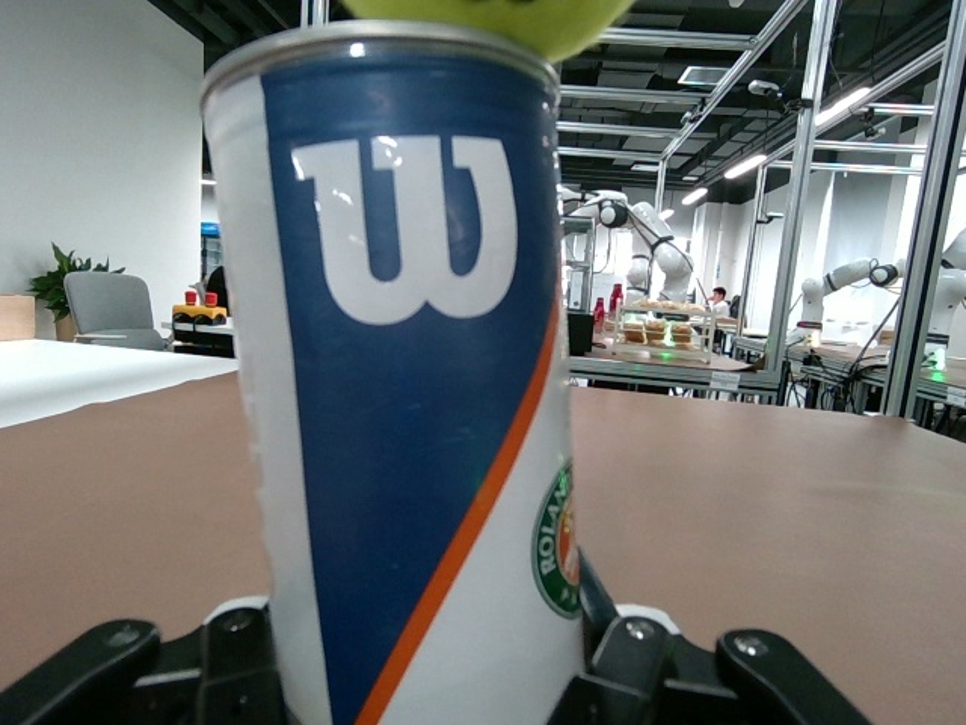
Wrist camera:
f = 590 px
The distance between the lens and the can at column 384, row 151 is 89 mm.
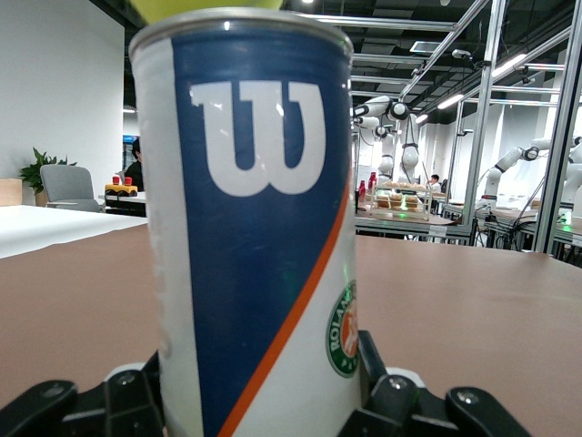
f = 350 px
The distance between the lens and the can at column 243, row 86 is 82 mm.
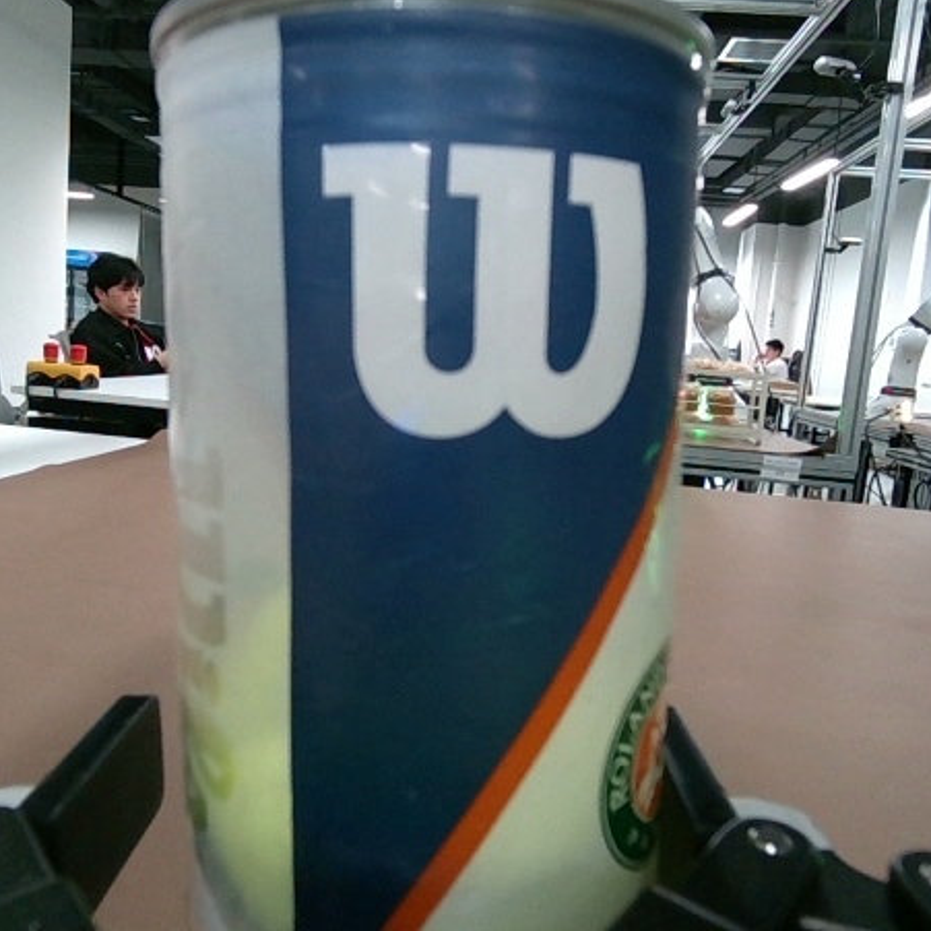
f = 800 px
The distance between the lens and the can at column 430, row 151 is 78 mm.
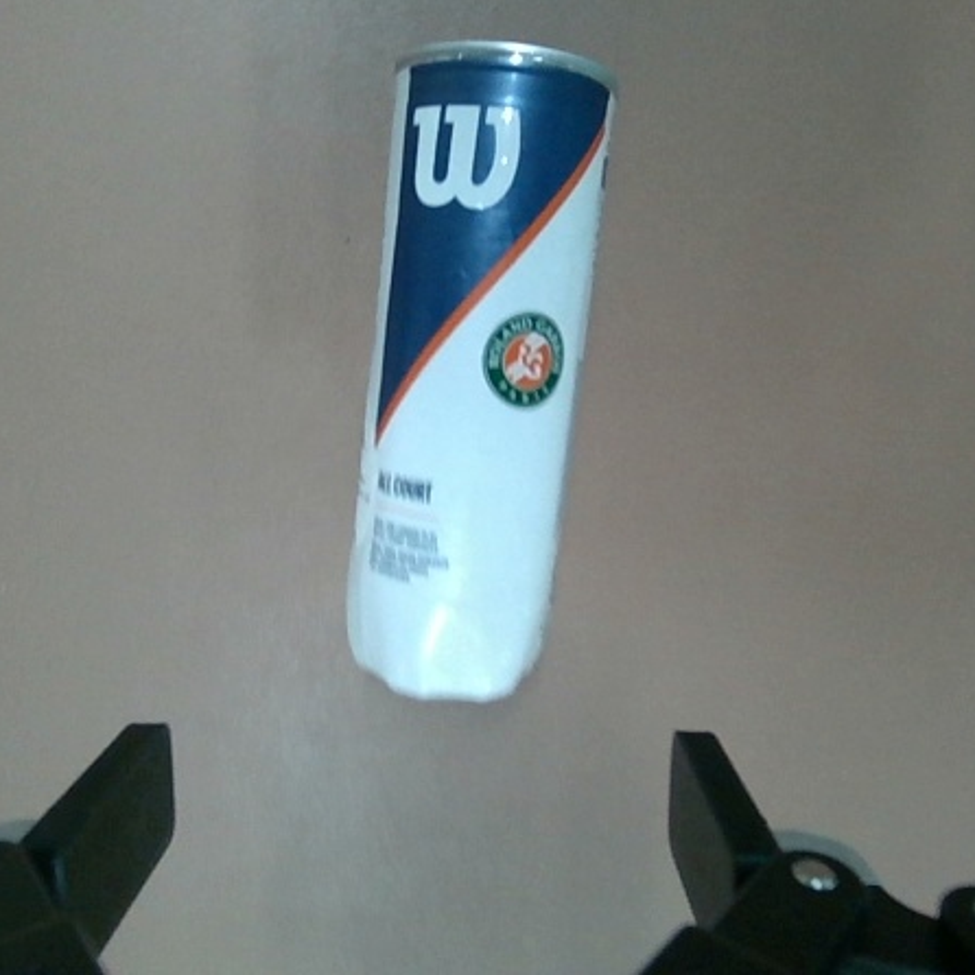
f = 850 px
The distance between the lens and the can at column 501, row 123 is 255 mm.
